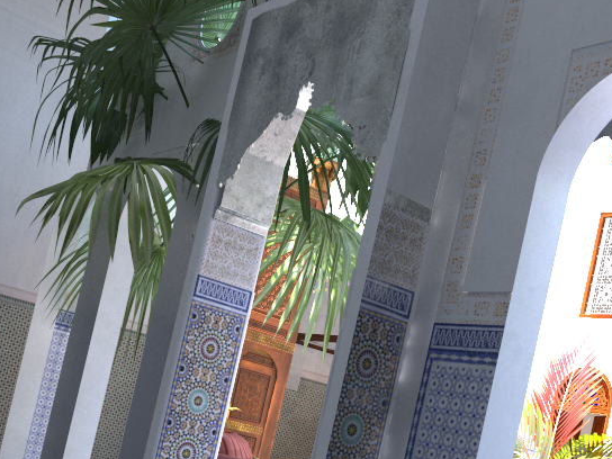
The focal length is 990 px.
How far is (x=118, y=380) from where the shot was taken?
30.7 ft

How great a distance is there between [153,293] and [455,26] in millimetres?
3492

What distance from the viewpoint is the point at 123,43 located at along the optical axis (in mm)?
5149

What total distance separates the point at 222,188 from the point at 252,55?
22.1 inches

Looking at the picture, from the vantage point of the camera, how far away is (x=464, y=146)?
3510 mm

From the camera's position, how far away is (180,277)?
4823 millimetres

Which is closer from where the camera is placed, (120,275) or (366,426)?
(366,426)

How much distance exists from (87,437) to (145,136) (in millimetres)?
1615

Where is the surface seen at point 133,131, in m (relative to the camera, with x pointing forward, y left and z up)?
(5.95, 1.00, 0.56)

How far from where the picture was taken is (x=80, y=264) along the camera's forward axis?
240 inches

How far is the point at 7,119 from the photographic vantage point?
352 inches

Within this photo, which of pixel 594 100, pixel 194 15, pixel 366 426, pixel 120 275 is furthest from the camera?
pixel 194 15

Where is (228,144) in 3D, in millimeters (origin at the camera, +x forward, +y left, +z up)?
(4286, 324, 347)

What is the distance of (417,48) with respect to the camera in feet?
11.5

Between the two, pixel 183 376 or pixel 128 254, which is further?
pixel 128 254

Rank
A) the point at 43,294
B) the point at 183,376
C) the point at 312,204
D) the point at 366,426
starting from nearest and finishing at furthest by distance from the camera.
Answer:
the point at 366,426 → the point at 183,376 → the point at 43,294 → the point at 312,204

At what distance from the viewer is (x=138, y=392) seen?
15.3 ft

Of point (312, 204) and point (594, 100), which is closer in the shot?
point (594, 100)

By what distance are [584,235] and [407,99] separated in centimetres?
601

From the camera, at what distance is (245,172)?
14.1 ft

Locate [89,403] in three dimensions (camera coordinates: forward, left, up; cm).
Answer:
(519, 115, -92)

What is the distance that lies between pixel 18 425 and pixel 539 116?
3.99 m

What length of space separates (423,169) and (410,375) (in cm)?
72
